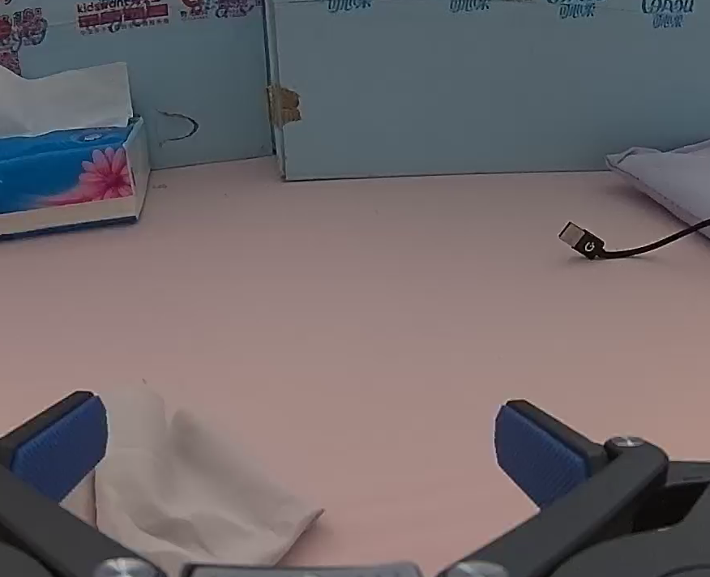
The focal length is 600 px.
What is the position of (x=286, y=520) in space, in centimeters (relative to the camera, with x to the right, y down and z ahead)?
(-2.3, 8.4, 20.6)

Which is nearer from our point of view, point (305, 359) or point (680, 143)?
point (305, 359)

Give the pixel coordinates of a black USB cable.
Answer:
[588, 241]

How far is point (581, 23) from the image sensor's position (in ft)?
1.353

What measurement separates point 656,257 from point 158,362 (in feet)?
1.021

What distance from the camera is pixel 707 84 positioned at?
1.459 feet

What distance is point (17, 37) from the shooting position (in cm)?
40.7

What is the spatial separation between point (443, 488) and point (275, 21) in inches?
13.00

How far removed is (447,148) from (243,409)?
0.287 metres

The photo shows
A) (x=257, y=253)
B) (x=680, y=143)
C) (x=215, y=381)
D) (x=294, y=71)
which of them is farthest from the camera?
(x=680, y=143)

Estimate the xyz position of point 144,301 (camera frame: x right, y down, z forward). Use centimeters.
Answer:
(-12.0, 0.8, 33.0)

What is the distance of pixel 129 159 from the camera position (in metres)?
0.387

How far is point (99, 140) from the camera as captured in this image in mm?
381

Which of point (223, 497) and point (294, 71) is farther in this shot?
point (294, 71)

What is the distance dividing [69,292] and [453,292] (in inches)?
8.97

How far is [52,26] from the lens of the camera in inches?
16.18

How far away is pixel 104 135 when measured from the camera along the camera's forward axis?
0.389m

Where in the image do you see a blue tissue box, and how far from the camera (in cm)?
[44,188], 37.6 cm

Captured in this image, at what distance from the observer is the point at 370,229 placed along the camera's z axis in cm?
39.8
